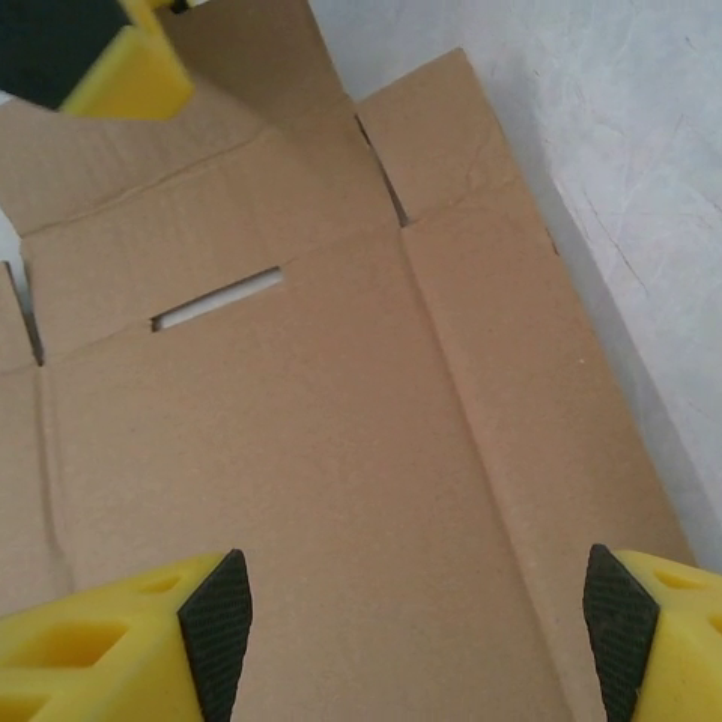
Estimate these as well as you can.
### Which way, and how far, should the hand shift sideways to be centered on the cardboard at pixel (x=310, y=452), in m? Round it. Digits only. Use signs: + is right.
-0.04

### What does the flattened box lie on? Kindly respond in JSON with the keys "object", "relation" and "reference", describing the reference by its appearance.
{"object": "flattened box", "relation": "on", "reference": "pale grey surface"}

### How far in front of the end effector tip, along its axis, is the cardboard at pixel (x=310, y=452), in m? Round it. Digits only.
0.11

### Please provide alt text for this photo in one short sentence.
A flattened cardboard box lies on a pale surface, with gripper parts visible at the edges of the view.

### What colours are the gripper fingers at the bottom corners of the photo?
Yellow with black pads

